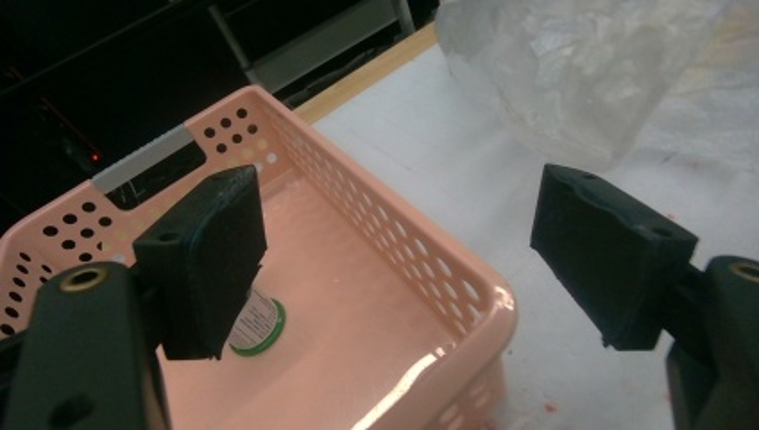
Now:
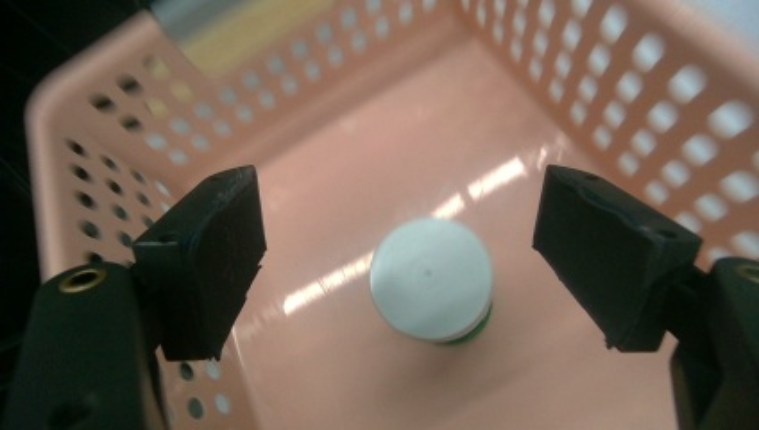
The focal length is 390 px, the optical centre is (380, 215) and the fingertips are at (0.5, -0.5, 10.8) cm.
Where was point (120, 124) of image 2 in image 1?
[61, 245]
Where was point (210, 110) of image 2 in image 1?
[125, 235]
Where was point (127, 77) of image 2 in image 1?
[71, 215]
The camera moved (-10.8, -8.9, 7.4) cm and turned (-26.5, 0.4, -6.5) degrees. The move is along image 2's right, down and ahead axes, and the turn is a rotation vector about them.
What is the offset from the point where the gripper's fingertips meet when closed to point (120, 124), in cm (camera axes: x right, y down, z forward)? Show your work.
Match in image 1: (61, 245)
Lens distortion: small
With the camera's turn undone = (61, 245) rotated by (26.5, -0.4, 6.5) degrees = (33, 14)
Parallax in y = 14 - 124 = -110 px
Pixels from centre = 14 - 215 = -201 px
Depth = (focal length * move down - pixels from centre * move ahead) / parallax = (390 * (-8.9) - (-201) * 7.4) / (-110) = (-3471 - (-1487.4)) / (-110) = -1983.6 / (-110) = 18.0 cm
Right of the camera = (x - centre x) * depth / focal length = (120 - 380) * 18.0 / 390 = -12.0 cm
Down from the camera = (y - centre y) * depth / focal length = (124 - 215) * 18.0 / 390 = -4.2 cm
From the fingertips = (right, down, depth) - fingertips = (-12.0, -4.2, 18.0) - (0.5, -0.5, 10.8) = (-12.5, -3.7, 7.2) cm
Is that point where the fingertips would close? no
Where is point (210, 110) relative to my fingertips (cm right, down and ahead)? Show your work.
Match in image 1: (125, 235)
Lens distortion: small
With the camera's turn undone = (125, 235) rotated by (26.5, -0.4, 6.5) degrees = (103, 10)
Parallax in x = 103 - 210 = -107 px
Pixels from centre = 103 - 380 = -277 px
Depth = (focal length * move right - pixels from centre * move ahead) / parallax = (390 * (-10.8) - (-277) * 7.4) / (-107) = (-4212 - (-2049.8)) / (-107) = -2162.2 / (-107) = 20.2 cm
Right of the camera = (x - centre x) * depth / focal length = (210 - 380) * 20.2 / 390 = -8.8 cm
Down from the camera = (y - centre y) * depth / focal length = (110 - 215) * 20.2 / 390 = -5.4 cm
From the fingertips = (right, down, depth) - fingertips = (-8.8, -5.4, 20.2) - (0.5, -0.5, 10.8) = (-9.3, -4.9, 9.4) cm
Is that point where the fingertips would close? no
